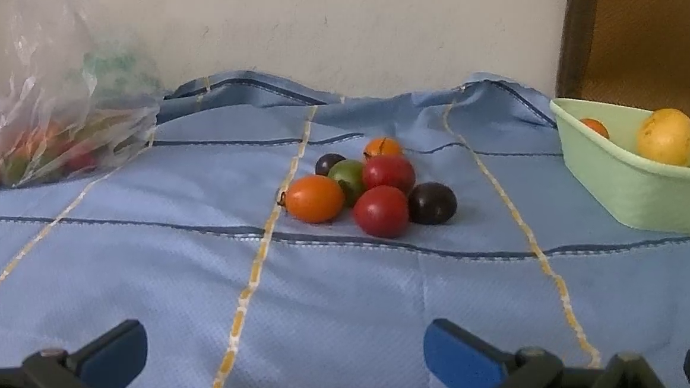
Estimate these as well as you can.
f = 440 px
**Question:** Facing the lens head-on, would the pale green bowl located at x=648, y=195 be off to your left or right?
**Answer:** Left

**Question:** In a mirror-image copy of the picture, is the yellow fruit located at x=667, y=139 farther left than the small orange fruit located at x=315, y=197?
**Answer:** Yes

